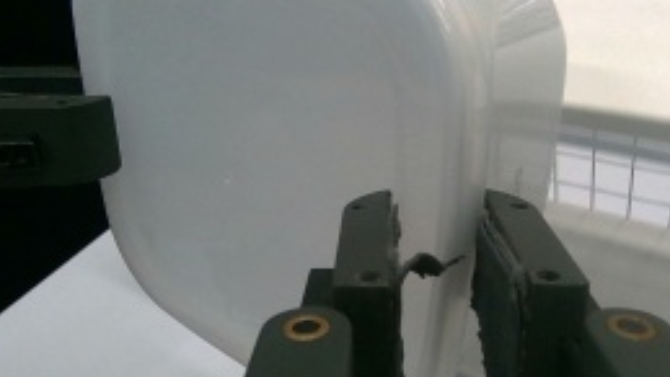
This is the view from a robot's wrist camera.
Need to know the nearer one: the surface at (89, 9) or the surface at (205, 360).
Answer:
the surface at (89, 9)
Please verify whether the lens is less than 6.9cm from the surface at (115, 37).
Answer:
no
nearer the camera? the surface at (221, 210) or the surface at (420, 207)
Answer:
the surface at (420, 207)
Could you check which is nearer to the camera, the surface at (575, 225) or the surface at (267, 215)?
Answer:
the surface at (267, 215)
